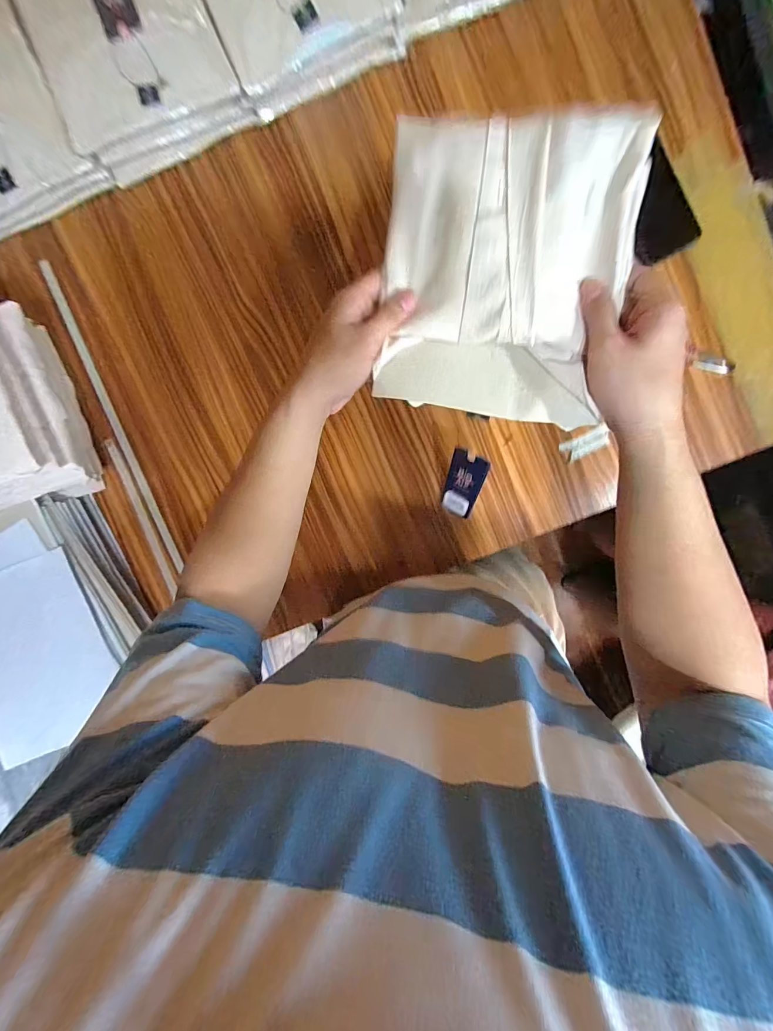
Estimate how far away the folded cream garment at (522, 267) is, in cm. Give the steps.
Opposite edges: (567, 110), (567, 432)
Physical size ≈ 27.6 cm
Size in pixels = 432 - 110 = 322 px
Focal length ≈ 380 px
Depth = focal length * physical size / size in pixels = 380 * 27.6 / 322 = 32.6 cm
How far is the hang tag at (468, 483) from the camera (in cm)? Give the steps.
Opposite edges: (475, 456), (455, 516)
Physical size ≈ 8.3 cm
Size in pixels = sqrt((475 - 455)^2 + (516 - 456)^2) = 63 px
Depth = focal length * physical size / size in pixels = 380 * 8.3 / 63 = 50.1 cm
